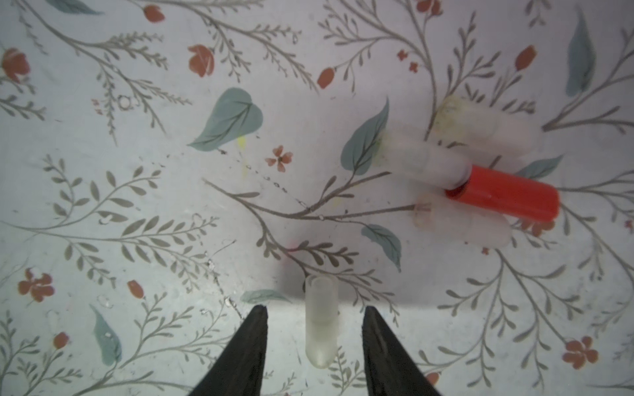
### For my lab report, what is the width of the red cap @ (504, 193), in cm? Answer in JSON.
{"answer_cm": 1.5}

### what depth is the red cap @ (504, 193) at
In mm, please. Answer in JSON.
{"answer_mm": 88}

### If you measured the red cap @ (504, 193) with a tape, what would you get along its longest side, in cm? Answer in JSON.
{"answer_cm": 3.9}

